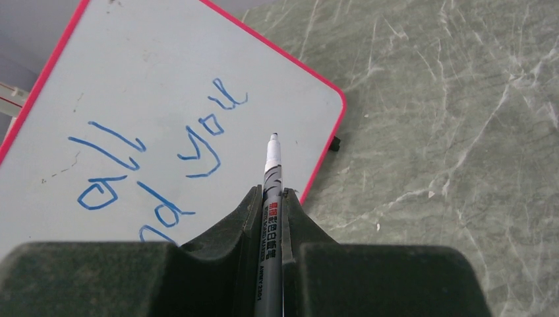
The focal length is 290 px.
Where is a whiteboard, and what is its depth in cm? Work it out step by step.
Pixel: (167, 90)
Endpoints: (13, 128), (335, 128)
Apparent span = 335 - 13 = 322 px
Physical span ≈ 33.7 cm
Depth = focal length × physical span / apparent span = 290 × 33.7 / 322 = 30.4 cm
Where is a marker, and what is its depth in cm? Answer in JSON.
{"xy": [274, 188], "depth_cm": 13.9}
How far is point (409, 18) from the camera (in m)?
0.434
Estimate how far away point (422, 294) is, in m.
0.031
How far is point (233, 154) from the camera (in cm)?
34.0
